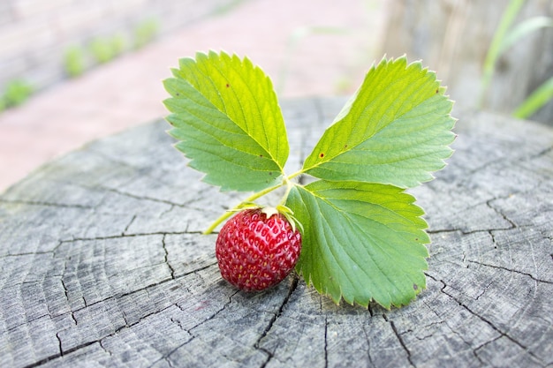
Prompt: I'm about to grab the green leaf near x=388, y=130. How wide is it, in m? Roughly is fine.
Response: Around 0.03 m, I'd say.

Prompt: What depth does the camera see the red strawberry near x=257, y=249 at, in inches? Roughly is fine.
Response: The red strawberry near x=257, y=249 sits about 10 in away.

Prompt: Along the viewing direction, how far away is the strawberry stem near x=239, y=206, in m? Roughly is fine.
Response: About 0.25 m from the camera.

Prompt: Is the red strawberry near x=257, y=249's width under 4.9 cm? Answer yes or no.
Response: yes

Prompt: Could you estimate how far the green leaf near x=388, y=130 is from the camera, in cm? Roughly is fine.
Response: It's about 26 cm away.

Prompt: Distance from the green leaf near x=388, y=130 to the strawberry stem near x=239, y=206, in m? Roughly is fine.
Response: 0.05 m

